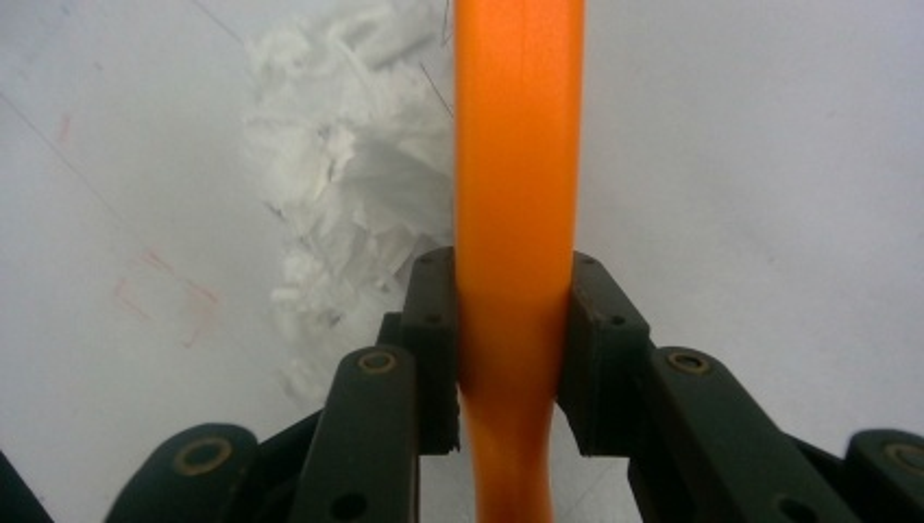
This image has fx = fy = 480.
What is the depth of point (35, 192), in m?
0.210
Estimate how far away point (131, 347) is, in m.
0.194
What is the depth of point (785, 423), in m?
0.151
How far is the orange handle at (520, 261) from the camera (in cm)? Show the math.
True span ≈ 2.1 cm
Edges: (456, 261), (572, 261)
Apparent span = 572 − 456 = 116 px
Depth = focal length × true span / apparent span = 480 × 2.1 / 116 = 8.7 cm
